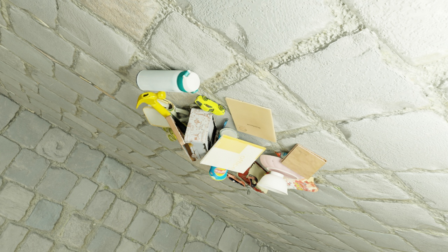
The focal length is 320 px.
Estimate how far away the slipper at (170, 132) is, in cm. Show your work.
Edge pixels: (163, 130), (186, 123)
Real span parallel to the image plane ≈ 10.3 cm
Span in the image = √((186 − 163)² + (130 − 123)²) = 24 px
Depth = focal length × real span ÷ span in the image = 320 × 10.3 ÷ 24 = 137.3 cm
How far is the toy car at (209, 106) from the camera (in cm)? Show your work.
Edge pixels: (196, 98), (224, 114)
Real span parallel to the image plane ≈ 10.5 cm
Span in the image = √((224 − 196)² + (114 − 98)²) = 32 px
Depth = focal length × real span ÷ span in the image = 320 × 10.5 ÷ 32 = 105.0 cm
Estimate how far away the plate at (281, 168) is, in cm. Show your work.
Edge pixels: (260, 160), (304, 177)
Real span parallel to the image plane ≈ 17.4 cm
Span in the image = √((304 − 260)² + (177 − 160)²) = 47 px
Depth = focal length × real span ÷ span in the image = 320 × 17.4 ÷ 47 = 118.5 cm
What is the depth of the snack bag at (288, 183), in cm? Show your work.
Edge pixels: (259, 180), (318, 189)
Real span parallel to the image plane ≈ 24.1 cm
Span in the image = √((318 − 259)² + (189 − 180)²) = 60 px
Depth = focal length × real span ÷ span in the image = 320 × 24.1 ÷ 60 = 128.5 cm
